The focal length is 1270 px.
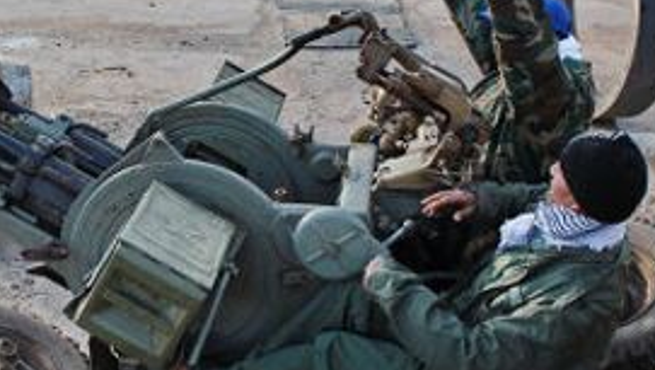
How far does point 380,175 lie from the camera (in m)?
4.39

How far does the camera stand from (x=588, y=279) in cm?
335

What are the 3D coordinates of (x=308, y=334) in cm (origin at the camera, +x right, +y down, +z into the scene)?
(-6, 43, 368)

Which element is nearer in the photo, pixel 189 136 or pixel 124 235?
pixel 124 235

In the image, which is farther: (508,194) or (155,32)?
(155,32)

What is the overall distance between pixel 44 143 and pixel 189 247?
3.39 ft

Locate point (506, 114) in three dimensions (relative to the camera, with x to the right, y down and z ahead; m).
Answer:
(0.64, -0.26, 4.69)

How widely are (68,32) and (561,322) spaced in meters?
6.20

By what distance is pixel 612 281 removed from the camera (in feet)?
11.1

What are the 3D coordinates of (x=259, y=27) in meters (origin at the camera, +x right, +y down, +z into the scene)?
(-0.49, -1.13, 9.10)

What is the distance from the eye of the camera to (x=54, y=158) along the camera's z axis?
4100 millimetres

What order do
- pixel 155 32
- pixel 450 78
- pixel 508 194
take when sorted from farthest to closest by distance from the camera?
pixel 155 32, pixel 450 78, pixel 508 194

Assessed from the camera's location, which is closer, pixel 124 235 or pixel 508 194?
pixel 124 235

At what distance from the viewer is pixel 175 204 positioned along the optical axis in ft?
11.3

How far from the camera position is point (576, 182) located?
3254mm

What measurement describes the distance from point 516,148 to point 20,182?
179 cm

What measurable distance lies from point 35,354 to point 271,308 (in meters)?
1.51

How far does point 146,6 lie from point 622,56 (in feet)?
11.3

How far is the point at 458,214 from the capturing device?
12.2 ft

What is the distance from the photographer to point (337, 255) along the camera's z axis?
3372 mm

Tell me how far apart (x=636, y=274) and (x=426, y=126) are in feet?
3.31

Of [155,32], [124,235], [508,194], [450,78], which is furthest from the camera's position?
[155,32]

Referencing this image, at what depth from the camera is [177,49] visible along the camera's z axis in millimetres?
8568
